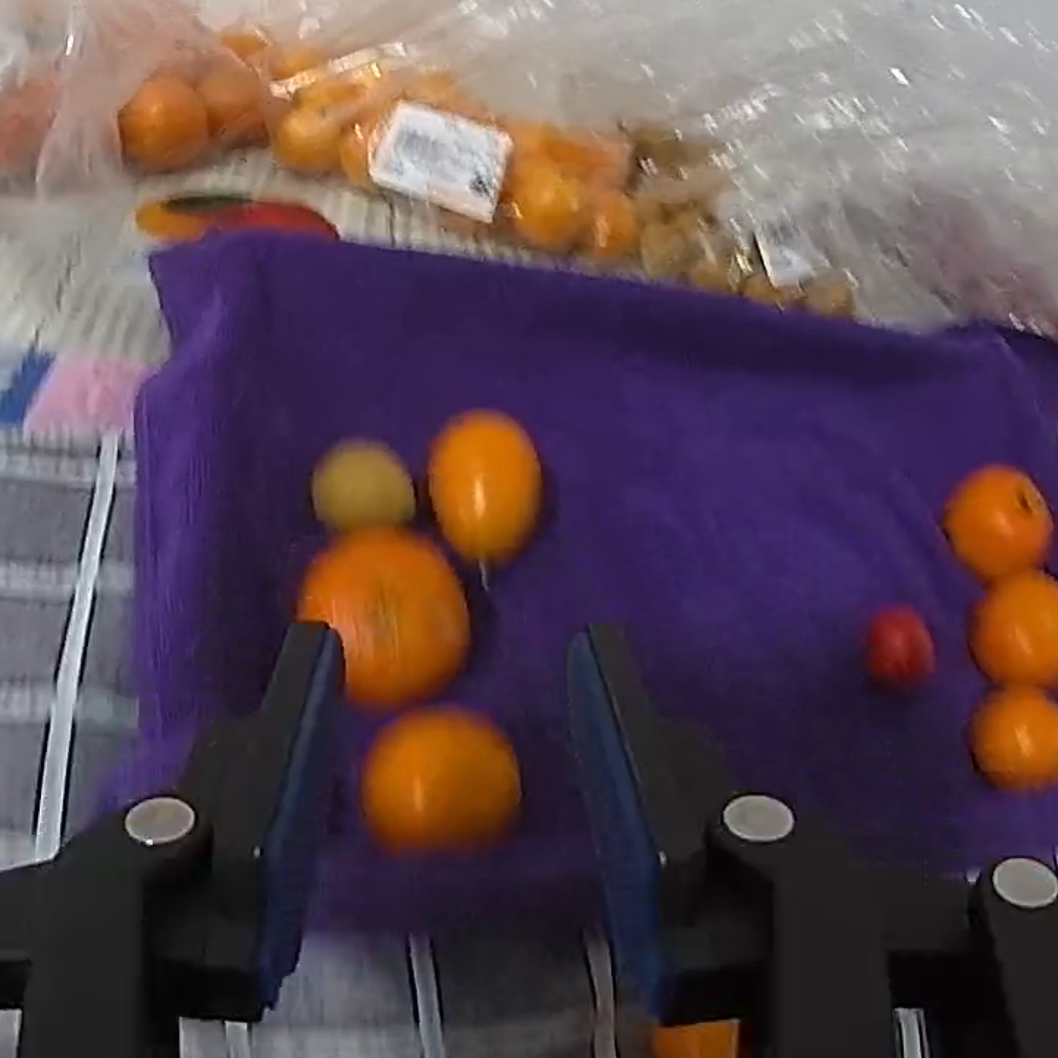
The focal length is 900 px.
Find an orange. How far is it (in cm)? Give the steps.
Pixel: (384, 591)
Edge pixels: (340, 538), (438, 690)
Size in the image = √((438 − 340)² + (690 − 538)²) = 181 px
Actual size ≈ 4.3 cm
Distance = focal length × actual size / size in the image = 900 × 4.3 / 181 = 21.4 cm
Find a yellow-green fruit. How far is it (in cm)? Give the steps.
Pixel: (360, 485)
Edge pixels: (312, 489), (412, 480)
Size in the image = √((412 − 312)² + (489 − 480)²) = 100 px
Actual size ≈ 2.7 cm
Distance = focal length × actual size / size in the image = 900 × 2.7 / 100 = 24.3 cm
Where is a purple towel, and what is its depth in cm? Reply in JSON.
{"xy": [751, 470], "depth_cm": 31.1}
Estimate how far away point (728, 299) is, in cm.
32.9
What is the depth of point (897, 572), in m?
0.290
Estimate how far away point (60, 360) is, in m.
0.279
